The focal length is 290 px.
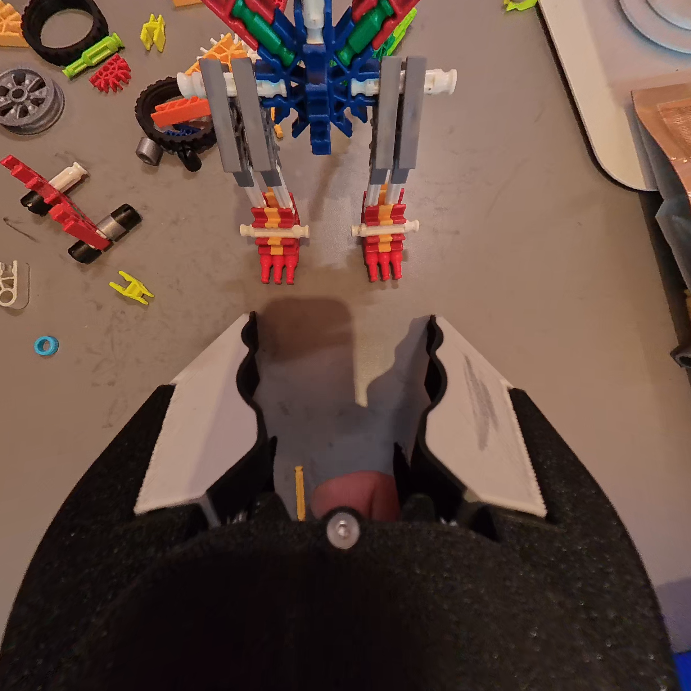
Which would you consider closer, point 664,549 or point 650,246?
point 664,549

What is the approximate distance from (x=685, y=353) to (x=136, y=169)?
0.991 ft

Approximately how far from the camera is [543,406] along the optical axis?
0.146 m

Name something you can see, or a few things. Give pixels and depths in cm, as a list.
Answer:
- model [317, 93]: 8.1 cm

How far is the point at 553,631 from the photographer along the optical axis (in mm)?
41

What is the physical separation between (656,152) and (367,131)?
15.6 cm

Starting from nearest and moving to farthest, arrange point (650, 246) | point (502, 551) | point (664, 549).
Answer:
point (502, 551)
point (664, 549)
point (650, 246)

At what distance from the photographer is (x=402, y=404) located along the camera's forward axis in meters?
0.146

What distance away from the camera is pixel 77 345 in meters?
0.148

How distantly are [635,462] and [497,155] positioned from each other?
176 mm

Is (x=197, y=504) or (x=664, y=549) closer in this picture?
(x=197, y=504)

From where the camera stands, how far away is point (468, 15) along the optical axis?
17.5cm

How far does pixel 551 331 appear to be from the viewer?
5.96 inches

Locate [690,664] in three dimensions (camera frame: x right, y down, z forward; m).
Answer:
(0.150, 0.139, 0.126)

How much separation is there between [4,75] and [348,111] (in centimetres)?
19.0

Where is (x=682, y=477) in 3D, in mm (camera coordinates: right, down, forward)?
(165, 64, 142)

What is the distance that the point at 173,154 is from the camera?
0.162 metres

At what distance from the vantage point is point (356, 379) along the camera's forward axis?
148 millimetres
